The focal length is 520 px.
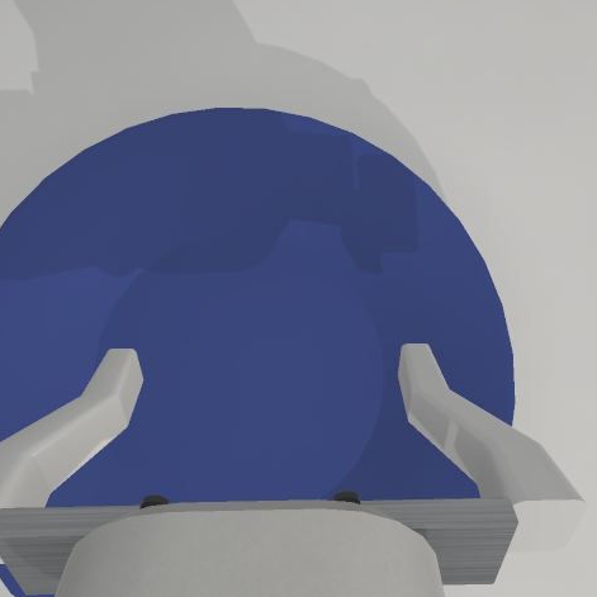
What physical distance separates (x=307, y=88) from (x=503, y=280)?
10.2cm

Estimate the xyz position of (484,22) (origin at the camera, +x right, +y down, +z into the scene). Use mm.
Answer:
(72, -107, 199)

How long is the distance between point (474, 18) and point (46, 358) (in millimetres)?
199

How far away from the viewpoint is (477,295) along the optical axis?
0.165 metres

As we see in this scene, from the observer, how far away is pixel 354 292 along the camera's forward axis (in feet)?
0.595

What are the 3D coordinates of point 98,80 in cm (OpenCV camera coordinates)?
(-7.4, -8.1, 19.4)

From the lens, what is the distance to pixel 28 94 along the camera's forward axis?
7.61 inches

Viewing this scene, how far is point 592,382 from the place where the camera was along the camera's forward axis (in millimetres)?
182

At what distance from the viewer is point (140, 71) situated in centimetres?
19.5

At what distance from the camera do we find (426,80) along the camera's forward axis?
0.641 ft

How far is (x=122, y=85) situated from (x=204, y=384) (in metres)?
0.115

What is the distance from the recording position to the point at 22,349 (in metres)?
0.168

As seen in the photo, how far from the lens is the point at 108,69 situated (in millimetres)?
195

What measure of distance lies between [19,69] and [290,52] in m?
0.101

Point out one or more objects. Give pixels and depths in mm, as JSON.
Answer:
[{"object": "plate", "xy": [232, 316], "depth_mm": 180}]
